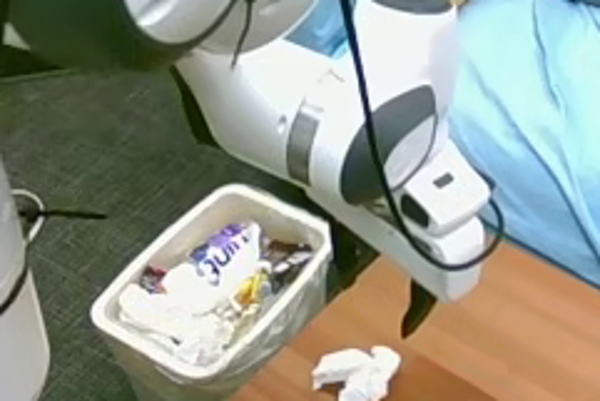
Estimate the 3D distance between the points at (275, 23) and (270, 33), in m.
0.009
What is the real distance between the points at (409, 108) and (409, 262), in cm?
19.8
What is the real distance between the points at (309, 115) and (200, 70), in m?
0.083
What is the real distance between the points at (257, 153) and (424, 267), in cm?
20.3
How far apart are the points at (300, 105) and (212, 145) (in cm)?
9.6
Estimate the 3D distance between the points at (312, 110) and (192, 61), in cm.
9.1
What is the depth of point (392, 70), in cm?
71.0
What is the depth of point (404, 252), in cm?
87.3
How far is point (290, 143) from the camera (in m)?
0.710
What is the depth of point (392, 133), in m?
0.696
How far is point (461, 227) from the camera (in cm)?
82.2
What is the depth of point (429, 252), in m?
0.845
